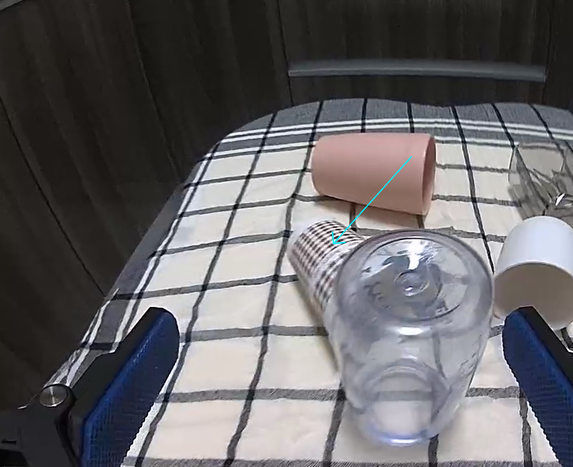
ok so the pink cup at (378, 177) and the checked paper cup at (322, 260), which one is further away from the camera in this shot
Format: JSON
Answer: {"answer": "pink cup"}
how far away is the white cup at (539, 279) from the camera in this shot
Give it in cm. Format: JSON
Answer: {"answer_cm": 22.3}
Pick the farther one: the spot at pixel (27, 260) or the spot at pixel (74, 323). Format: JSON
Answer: {"answer": "spot at pixel (74, 323)"}
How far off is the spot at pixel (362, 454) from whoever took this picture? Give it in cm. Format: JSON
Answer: {"answer_cm": 21.5}
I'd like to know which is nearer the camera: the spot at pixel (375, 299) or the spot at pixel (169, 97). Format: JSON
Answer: {"answer": "spot at pixel (375, 299)"}
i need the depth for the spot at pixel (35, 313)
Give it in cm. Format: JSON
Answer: {"answer_cm": 67.6}
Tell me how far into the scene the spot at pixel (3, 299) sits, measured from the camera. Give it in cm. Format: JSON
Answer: {"answer_cm": 60.0}
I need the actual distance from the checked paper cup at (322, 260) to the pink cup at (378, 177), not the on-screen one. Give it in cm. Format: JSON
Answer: {"answer_cm": 11.5}
